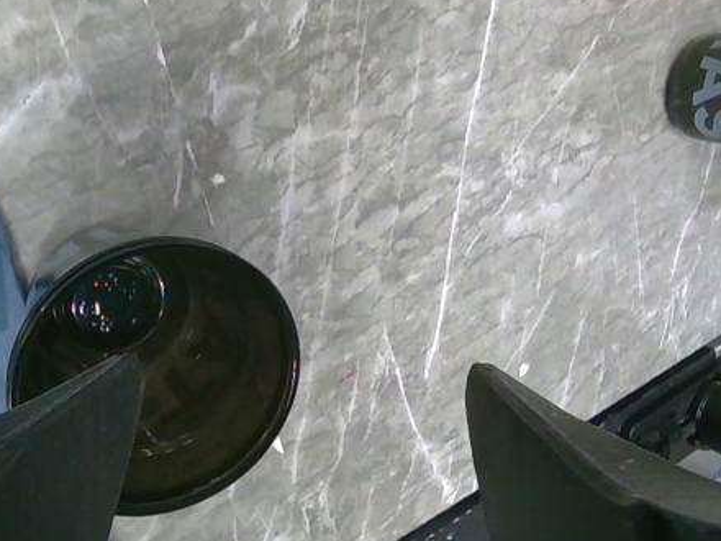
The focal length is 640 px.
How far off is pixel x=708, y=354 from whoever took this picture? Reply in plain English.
0.541 meters from the camera.
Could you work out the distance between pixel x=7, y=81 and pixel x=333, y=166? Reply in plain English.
About 0.146 meters, straight-line.
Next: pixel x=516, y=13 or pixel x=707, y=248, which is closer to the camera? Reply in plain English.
Pixel x=516, y=13 is the nearer one.
